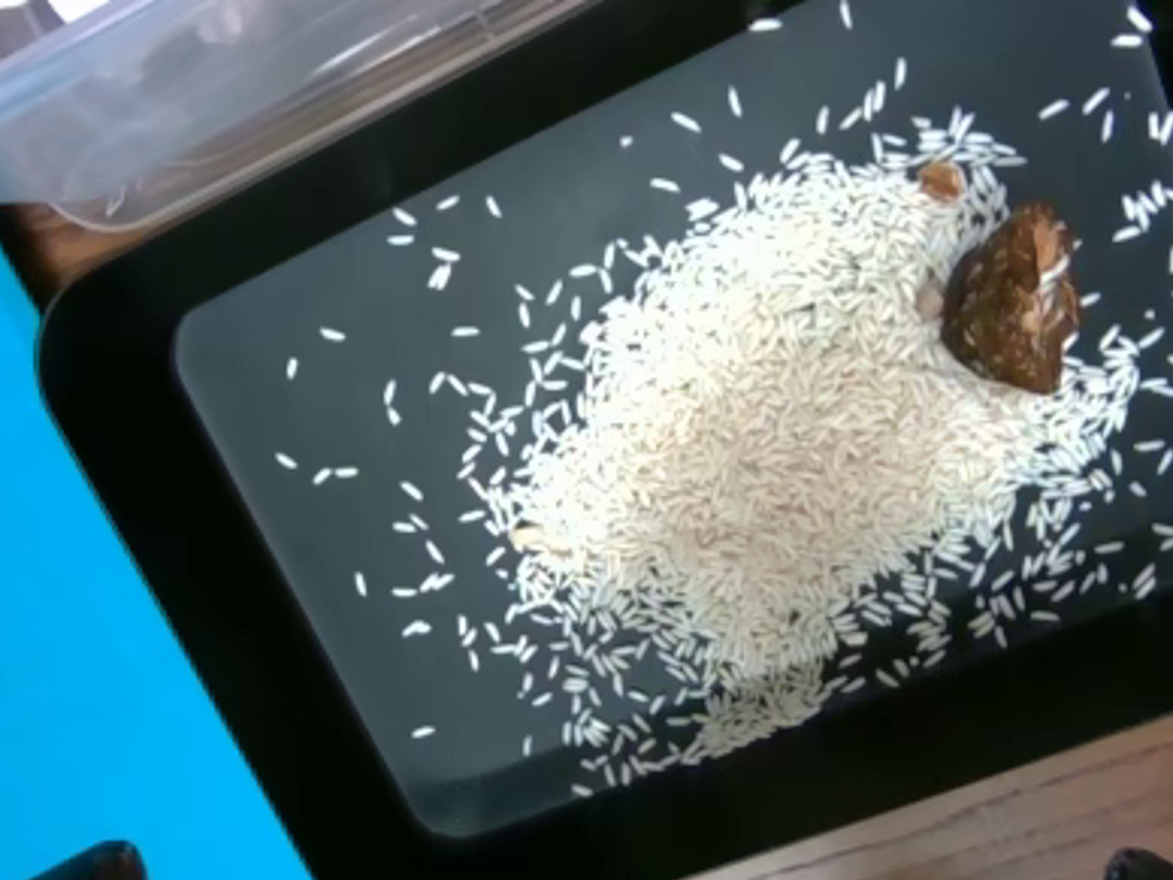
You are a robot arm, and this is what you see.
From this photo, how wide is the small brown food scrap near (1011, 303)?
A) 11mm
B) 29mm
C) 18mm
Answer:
B
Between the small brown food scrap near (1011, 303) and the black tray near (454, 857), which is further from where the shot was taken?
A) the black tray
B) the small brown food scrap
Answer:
A
